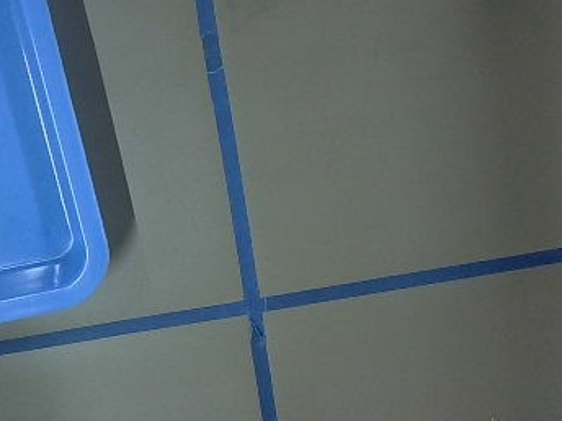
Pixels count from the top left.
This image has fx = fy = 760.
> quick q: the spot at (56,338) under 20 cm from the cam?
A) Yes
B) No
B
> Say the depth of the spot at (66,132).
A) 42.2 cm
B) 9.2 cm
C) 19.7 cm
A
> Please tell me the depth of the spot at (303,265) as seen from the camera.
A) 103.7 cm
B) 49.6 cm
B
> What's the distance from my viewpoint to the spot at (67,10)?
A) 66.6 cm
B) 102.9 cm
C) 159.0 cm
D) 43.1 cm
D
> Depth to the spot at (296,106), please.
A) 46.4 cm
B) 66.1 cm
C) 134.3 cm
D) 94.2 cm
A
